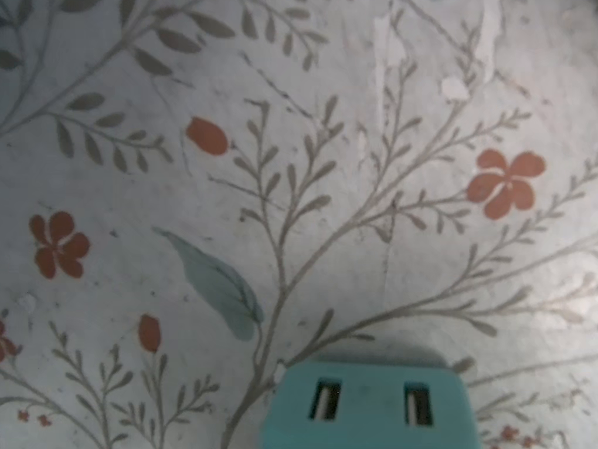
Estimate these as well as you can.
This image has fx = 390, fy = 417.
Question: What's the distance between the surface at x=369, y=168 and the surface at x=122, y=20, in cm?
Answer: 5.8 cm

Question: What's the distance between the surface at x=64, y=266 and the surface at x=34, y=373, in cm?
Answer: 3.4 cm

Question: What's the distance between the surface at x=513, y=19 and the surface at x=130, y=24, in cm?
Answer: 7.6 cm

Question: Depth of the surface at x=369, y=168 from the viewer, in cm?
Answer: 8.1 cm

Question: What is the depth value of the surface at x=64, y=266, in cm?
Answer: 10.9 cm

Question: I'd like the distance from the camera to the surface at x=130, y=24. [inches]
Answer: 3.6 in

